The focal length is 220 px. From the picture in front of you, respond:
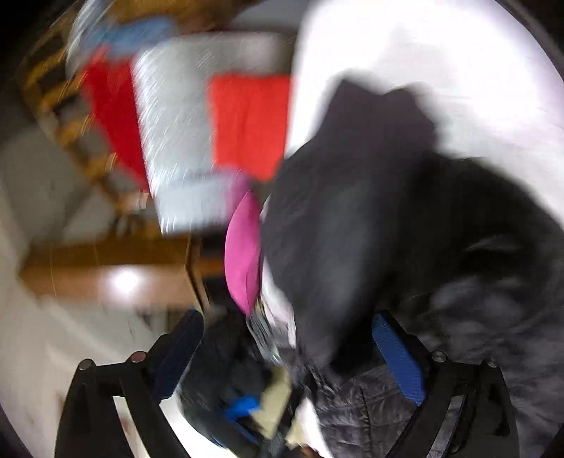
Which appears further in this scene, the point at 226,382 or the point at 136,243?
the point at 136,243

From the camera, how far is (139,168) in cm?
76.9

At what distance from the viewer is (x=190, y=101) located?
63.4cm

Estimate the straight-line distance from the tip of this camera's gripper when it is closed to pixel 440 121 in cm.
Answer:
18.0

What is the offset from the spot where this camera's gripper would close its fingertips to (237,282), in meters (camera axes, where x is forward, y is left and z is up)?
(0.634, 0.175, -0.088)

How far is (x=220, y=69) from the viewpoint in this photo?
0.566 m

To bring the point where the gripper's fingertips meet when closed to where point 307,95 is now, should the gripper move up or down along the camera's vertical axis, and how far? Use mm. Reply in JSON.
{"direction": "up", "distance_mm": 353}

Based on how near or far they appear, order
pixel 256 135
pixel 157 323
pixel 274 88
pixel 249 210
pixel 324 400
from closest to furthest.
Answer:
pixel 324 400 → pixel 274 88 → pixel 256 135 → pixel 249 210 → pixel 157 323

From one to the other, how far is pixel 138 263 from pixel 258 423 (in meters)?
1.007

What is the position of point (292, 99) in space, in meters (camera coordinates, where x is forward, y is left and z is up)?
(0.492, -0.017, 0.404)

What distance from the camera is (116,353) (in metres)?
2.011

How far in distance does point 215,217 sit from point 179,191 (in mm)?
242

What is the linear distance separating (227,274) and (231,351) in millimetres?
330

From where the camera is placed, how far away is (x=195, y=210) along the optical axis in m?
1.015

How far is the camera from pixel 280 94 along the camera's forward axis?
1.675 ft

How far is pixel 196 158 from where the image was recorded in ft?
2.699

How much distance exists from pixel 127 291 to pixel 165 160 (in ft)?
2.723

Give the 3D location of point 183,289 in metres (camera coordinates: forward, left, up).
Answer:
(1.112, 0.580, -0.233)

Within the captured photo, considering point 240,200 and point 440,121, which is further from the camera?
point 240,200

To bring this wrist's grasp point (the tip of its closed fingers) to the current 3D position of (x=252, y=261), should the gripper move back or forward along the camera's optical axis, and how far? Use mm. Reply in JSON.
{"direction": "forward", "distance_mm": 553}

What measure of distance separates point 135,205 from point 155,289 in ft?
1.595

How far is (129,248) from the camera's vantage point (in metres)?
1.060

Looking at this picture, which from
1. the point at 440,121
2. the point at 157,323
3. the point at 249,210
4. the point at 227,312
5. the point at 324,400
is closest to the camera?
the point at 440,121

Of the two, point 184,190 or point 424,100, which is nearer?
point 424,100

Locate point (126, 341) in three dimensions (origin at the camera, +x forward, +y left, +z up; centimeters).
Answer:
(235.1, 236.3, -138.7)

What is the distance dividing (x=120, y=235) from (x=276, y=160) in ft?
3.882

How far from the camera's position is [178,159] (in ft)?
2.630
